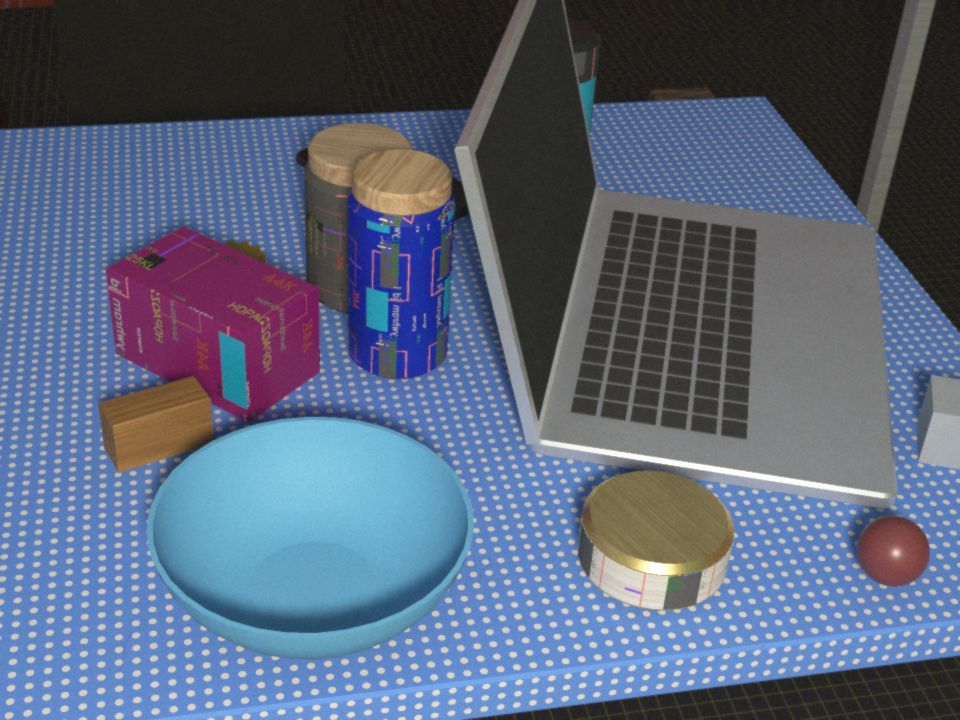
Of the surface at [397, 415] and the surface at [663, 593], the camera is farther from the surface at [397, 415].
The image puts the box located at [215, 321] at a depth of 34.0 in.
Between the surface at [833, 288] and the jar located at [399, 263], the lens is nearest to the jar located at [399, 263].
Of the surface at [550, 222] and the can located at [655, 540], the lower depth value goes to the can located at [655, 540].
